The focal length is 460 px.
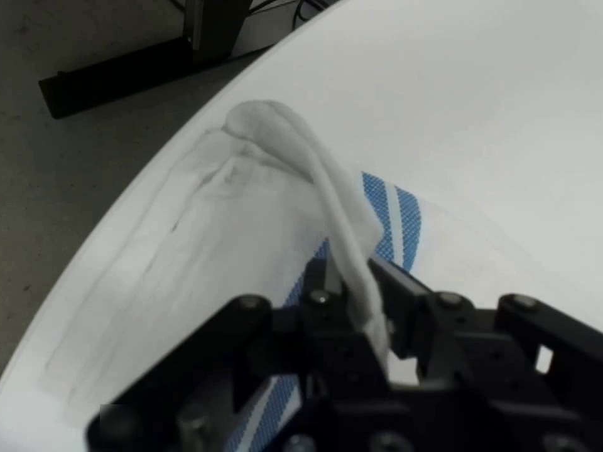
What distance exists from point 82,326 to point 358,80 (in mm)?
174

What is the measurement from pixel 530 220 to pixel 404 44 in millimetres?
117

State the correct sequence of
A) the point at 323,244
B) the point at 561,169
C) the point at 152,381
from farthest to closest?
the point at 561,169 → the point at 323,244 → the point at 152,381

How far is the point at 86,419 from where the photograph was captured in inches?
8.02

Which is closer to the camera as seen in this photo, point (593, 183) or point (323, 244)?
point (323, 244)

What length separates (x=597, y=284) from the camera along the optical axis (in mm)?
275

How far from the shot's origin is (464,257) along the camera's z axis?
9.91 inches

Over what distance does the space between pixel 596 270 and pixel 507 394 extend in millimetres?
225

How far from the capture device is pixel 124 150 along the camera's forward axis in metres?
0.866

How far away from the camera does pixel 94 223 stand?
0.856 m

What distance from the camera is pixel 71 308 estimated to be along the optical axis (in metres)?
0.197

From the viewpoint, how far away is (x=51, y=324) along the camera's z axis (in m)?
0.195

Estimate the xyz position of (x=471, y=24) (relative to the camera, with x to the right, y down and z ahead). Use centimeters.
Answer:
(8.7, -10.4, 24.6)

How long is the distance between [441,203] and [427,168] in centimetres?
2.0

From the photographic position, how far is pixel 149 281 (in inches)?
7.93

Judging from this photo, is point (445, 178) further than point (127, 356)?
Yes

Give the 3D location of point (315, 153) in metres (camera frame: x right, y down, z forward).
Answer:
(0.005, -0.029, 0.186)

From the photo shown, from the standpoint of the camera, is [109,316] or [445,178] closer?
[109,316]

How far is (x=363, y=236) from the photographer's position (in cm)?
17.7

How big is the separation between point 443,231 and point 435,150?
0.139 feet

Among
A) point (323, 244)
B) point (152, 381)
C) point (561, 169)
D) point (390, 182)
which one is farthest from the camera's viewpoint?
point (561, 169)

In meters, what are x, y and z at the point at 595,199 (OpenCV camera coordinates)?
(0.164, -0.015, 0.273)

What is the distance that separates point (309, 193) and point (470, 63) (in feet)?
0.389
